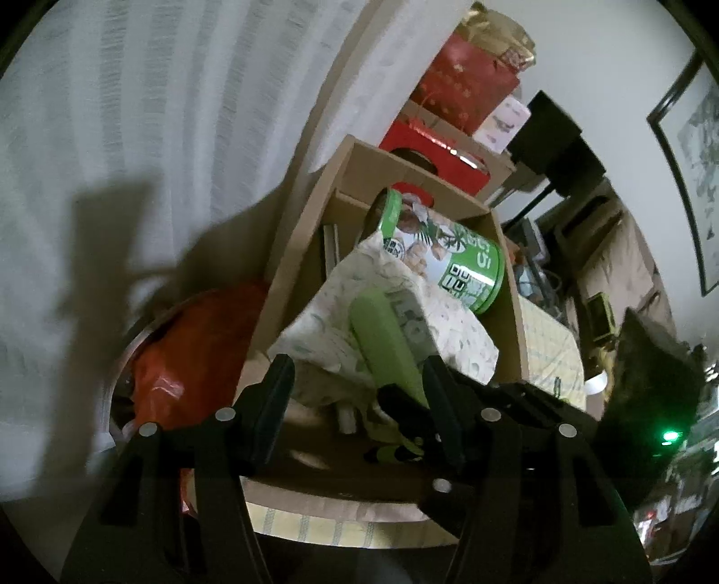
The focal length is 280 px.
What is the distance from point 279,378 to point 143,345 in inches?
12.81

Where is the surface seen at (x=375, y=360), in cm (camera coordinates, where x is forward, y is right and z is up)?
(15.3, 1.0, -4.0)

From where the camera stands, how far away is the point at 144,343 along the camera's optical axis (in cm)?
28.9

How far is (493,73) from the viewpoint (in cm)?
41.4

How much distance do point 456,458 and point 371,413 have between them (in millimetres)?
136

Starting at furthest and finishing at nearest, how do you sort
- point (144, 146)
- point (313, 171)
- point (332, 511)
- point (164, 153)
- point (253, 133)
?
point (313, 171), point (253, 133), point (164, 153), point (144, 146), point (332, 511)

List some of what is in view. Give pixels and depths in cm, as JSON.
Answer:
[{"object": "can", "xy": [450, 252], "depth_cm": 24.7}, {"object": "orange bag", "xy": [198, 342], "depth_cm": 30.3}, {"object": "tissue pack", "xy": [328, 315], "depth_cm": 15.9}, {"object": "pill box", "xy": [391, 333], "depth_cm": 15.0}]

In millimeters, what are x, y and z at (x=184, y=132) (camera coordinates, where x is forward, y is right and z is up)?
(165, -140, 127)

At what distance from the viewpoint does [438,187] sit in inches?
13.16

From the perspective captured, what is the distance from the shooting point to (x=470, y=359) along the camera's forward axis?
0.677ft

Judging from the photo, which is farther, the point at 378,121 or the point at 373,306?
the point at 378,121

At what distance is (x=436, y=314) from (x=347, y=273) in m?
0.082

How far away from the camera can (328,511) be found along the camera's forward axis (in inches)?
4.51

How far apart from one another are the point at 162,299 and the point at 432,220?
1.141 feet

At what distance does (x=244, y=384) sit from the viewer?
0.439 ft

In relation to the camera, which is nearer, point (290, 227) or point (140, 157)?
point (140, 157)

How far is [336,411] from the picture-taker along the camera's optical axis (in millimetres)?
223

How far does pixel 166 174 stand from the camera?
182mm
